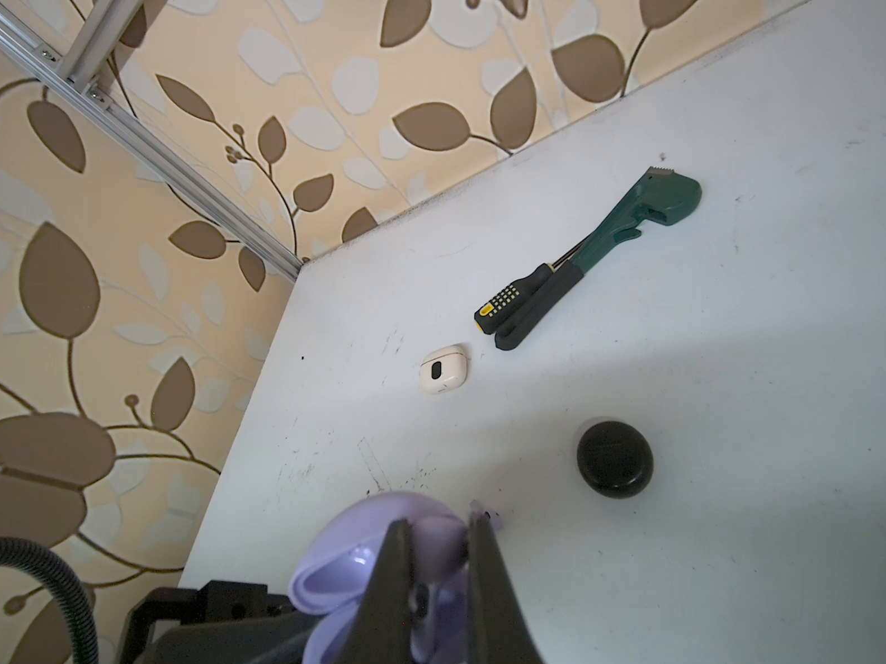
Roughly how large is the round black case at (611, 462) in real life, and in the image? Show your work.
Actual size ~ 4.8 cm
Edge pixels: (589, 485), (640, 434)
Size in pixels = sqrt((640 - 589)**2 + (485 - 434)**2) = 72 px
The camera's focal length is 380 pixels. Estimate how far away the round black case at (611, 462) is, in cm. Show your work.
Distance from the camera = focal length * actual size / size in pixels = 380 * 4.8 / 72 = 25.3 cm
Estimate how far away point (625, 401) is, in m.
0.293
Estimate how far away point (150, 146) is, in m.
0.633
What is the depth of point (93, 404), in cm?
51.7
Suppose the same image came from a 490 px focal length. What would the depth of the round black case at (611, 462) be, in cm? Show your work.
Distance from the camera = focal length * actual size / size in pixels = 490 * 4.8 / 72 = 32.7 cm
